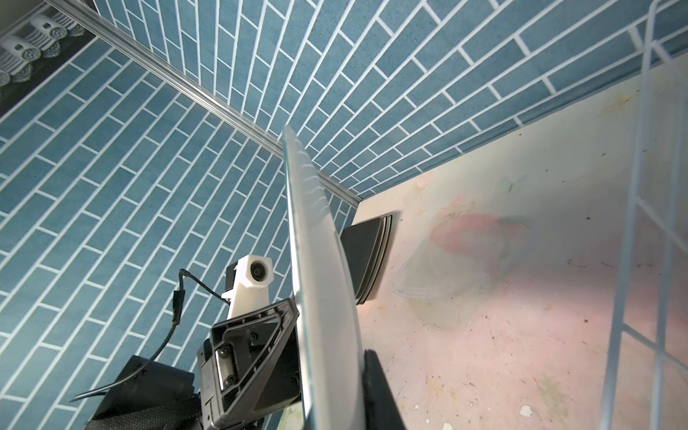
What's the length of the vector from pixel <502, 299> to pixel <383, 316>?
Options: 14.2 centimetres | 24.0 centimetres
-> 24.0 centimetres
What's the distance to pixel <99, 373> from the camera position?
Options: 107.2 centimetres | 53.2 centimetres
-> 53.2 centimetres
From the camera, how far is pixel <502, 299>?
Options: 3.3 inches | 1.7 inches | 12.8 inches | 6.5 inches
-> 12.8 inches
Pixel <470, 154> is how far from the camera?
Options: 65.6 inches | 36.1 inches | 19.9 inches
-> 19.9 inches
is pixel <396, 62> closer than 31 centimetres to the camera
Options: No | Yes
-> No
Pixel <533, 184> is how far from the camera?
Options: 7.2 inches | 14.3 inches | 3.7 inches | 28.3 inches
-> 14.3 inches
